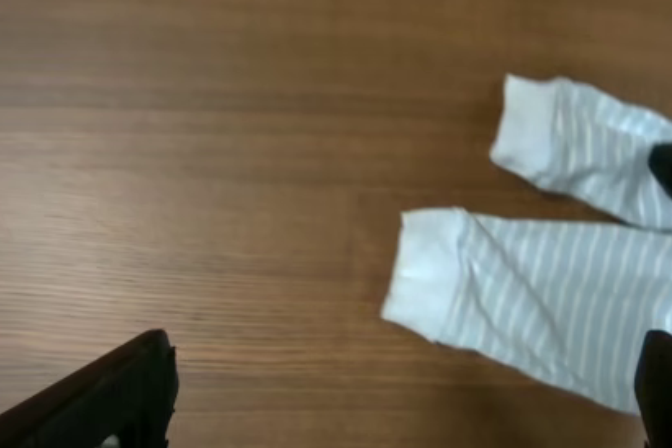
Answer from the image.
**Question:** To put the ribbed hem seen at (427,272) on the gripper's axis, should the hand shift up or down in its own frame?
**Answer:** It's down in the gripper's frame.

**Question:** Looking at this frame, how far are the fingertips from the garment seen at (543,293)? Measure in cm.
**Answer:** About 22.9 centimetres straight-line.

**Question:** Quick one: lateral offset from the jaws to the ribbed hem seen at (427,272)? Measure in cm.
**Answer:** Estimate: 0.9 centimetres right.

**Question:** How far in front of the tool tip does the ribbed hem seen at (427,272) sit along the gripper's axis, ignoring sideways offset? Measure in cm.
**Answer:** That'd be 16.4 centimetres.

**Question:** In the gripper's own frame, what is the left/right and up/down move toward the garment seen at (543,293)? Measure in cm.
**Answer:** Move 7.7 centimetres right and 12.8 centimetres down.

